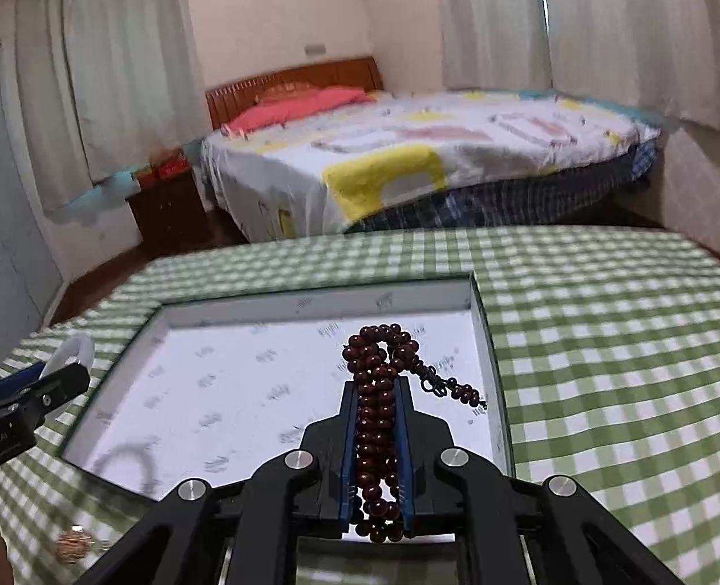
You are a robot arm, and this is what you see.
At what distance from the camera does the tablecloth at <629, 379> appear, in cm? Roughly 19.4 cm from the viewpoint.
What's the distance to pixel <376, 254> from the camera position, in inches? Depth: 17.6 in.
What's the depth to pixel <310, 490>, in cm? That's 6.6 cm.
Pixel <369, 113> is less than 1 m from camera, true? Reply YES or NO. NO.
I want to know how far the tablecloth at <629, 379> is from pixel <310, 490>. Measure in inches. ~9.6 in
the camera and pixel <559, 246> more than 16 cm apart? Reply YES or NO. YES.
